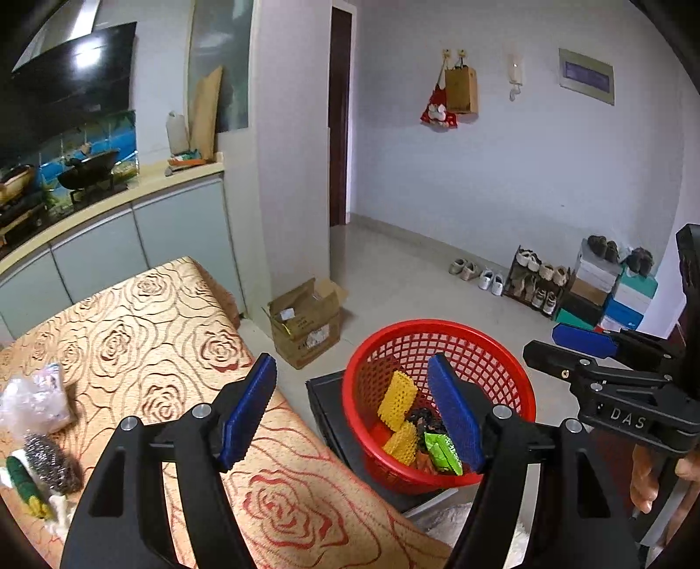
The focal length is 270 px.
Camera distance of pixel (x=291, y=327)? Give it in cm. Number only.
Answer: 95.5
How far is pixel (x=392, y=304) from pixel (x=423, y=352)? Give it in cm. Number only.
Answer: 112.5
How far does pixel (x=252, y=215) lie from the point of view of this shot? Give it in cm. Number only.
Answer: 87.2
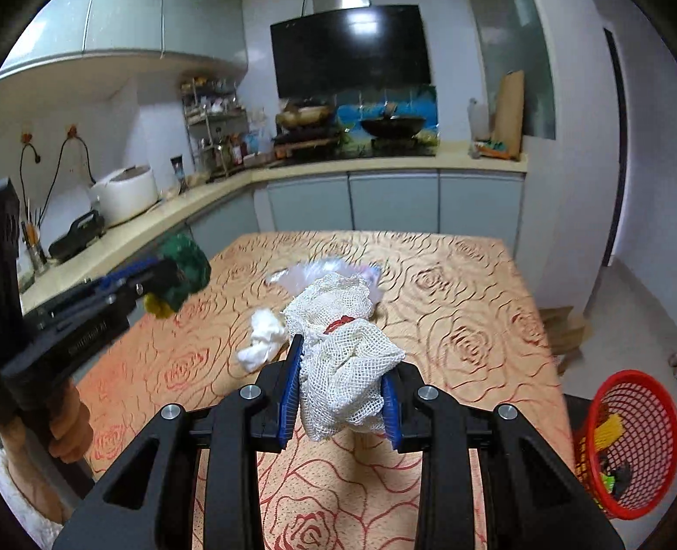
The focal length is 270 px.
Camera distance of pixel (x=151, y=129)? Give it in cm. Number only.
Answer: 86.0
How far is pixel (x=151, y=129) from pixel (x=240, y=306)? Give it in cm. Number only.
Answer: 110.4
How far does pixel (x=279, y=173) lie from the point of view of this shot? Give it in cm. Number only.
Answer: 105.9
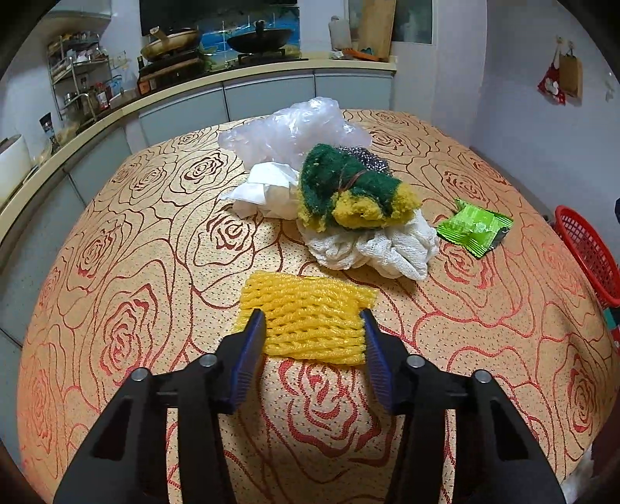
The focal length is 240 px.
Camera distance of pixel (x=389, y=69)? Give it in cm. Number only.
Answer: 77.4
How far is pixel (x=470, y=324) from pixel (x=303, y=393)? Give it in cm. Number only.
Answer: 11.0
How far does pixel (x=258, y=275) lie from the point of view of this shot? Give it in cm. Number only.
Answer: 14.3
